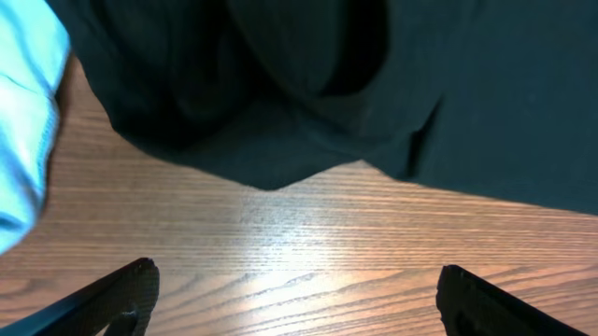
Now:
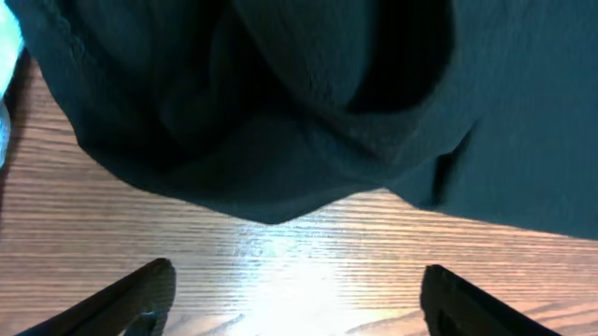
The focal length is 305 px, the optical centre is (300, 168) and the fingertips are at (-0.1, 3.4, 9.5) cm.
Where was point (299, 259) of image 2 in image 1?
[295, 226]
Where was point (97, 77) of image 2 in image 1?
[126, 73]
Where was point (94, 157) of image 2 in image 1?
[124, 139]
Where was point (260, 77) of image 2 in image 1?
[257, 72]
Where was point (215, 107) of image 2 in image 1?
[221, 98]
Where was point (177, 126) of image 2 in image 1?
[191, 112]
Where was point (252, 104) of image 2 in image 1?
[251, 94]
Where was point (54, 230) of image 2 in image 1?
[91, 201]
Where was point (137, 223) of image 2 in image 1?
[159, 195]
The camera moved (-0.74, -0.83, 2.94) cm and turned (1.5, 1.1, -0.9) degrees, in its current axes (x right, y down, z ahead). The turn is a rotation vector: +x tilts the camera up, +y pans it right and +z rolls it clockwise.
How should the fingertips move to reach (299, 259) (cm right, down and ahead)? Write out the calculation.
In image 1: (295, 226)
Lens distortion: small
Corrected for the turn = (295, 226) rotated by (-1.5, -1.1, 0.9) degrees = (288, 234)
Shift in y = 234 - 259 = -25 px
Pixels from centre = 234 - 168 = 66 px
Depth = (focal length × move down - pixels from centre × move ahead) / shift = (305 × (-0.83) - 66 × 2.94) / (-25) = (-253.15 - 194.04) / (-25) = -447.19 / (-25) = 17.9 cm
Right of the camera = (x - centre x) × depth / focal length = (299 - 300) × 17.9 / 305 = -0.1 cm
Down from the camera = (y - centre y) × depth / focal length = (259 - 168) × 17.9 / 305 = 5.3 cm
From the fingertips = (right, down, depth) - fingertips = (-0.1, 5.3, 17.9) - (-0.1, 3.4, 9.5) = (0.0, 1.9, 8.4) cm
Would closing now pinch that exact spot? no
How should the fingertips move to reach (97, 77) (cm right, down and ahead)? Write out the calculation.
In image 1: (126, 73)
Lens distortion: small
Corrected for the turn = (126, 73) rotated by (-1.5, -1.1, 0.9) degrees = (121, 78)
Shift in x = 121 - 97 = 24 px
Pixels from centre = 121 - 300 = -179 px
Depth = (focal length × move right - pixels from centre × move ahead) / shift = (305 × (-0.74) - (-179) × 2.94) / 24 = (-225.7 - (-526.26)) / 24 = 300.56 / 24 = 12.5 cm
Right of the camera = (x - centre x) × depth / focal length = (97 - 300) × 12.5 / 305 = -8.3 cm
Down from the camera = (y - centre y) × depth / focal length = (77 - 168) × 12.5 / 305 = -3.7 cm
From the fingertips = (right, down, depth) - fingertips = (-8.3, -3.7, 12.5) - (-0.1, 3.4, 9.5) = (-8.2, -7.1, 3.0) cm
Would closing now pinch that exact spot? no
